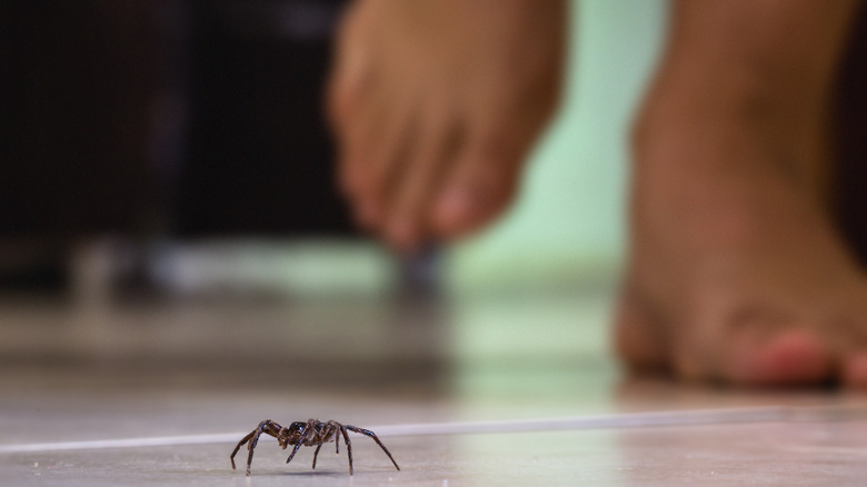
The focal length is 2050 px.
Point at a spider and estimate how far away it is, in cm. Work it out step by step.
Position in the image: (305, 438)
Edge pixels: (238, 443), (378, 438)
Span in the image = √((378 − 238)² + (443 − 438)²) = 140 px
Real span ≈ 3.0 cm
Depth = focal length × real span / span in the image = 2050 × 3.0 / 140 = 43.9 cm
